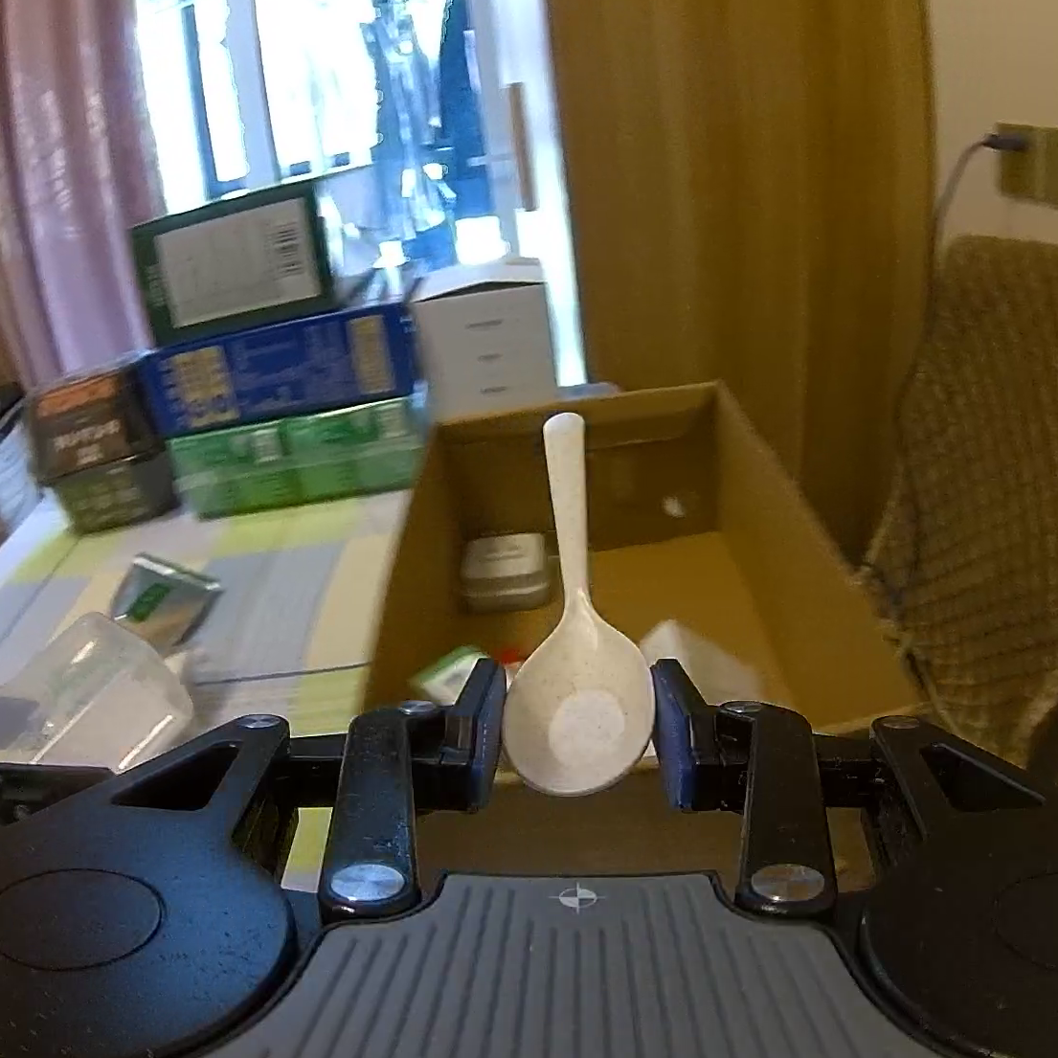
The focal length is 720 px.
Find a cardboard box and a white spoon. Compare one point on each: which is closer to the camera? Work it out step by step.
Cardboard box: pixel (480, 319), depth ≈ 63.0 cm
White spoon: pixel (580, 700), depth ≈ 13.4 cm
Depths: 13.4 < 63.0
Closer: white spoon
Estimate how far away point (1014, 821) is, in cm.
5.9
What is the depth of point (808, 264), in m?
0.831
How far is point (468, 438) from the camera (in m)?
0.505
